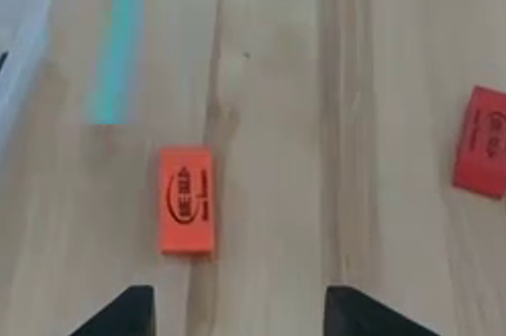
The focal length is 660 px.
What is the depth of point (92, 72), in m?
0.284
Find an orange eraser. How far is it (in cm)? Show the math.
Location: (182, 202)
Opposite edges: (162, 200), (213, 200)
Span in the image = 213 - 162 = 51 px
True span ≈ 1.9 cm
Depth = focal length * true span / span in the image = 660 * 1.9 / 51 = 24.6 cm
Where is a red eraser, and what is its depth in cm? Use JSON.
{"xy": [484, 143], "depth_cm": 25.9}
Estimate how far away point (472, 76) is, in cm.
28.5
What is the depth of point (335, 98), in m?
0.278
